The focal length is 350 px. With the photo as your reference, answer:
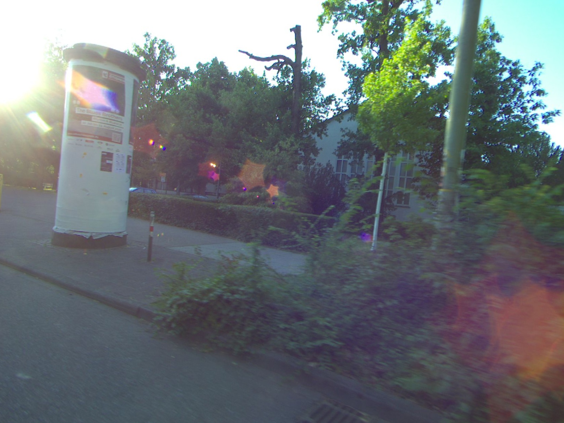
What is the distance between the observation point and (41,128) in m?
29.5

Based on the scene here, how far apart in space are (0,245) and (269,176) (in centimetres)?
1169

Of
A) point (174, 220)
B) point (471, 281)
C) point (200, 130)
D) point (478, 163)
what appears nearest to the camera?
point (471, 281)

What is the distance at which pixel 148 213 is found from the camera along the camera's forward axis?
15246mm

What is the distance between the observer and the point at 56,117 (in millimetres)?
28490

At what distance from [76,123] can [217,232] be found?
18.7ft

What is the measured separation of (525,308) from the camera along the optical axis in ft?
9.20

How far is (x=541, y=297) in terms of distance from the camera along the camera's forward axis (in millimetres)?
2529

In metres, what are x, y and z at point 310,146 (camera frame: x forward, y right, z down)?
(20.13, 1.65, -3.61)

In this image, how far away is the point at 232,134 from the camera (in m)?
22.7

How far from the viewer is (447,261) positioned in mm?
3316

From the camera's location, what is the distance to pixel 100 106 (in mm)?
7742

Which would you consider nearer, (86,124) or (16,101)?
(86,124)

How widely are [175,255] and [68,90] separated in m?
4.08

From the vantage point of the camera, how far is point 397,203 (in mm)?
24775

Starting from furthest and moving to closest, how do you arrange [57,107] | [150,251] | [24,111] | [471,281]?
1. [57,107]
2. [24,111]
3. [150,251]
4. [471,281]

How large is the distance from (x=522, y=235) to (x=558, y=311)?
2.32ft

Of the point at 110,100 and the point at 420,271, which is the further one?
the point at 110,100

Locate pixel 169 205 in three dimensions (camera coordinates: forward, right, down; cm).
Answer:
(1470, -464, -23)

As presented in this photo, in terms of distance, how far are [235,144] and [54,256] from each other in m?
16.7

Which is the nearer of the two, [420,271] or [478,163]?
[420,271]

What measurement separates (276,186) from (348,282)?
12.1 m

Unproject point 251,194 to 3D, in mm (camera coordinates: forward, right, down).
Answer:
(16226, -1369, -762)
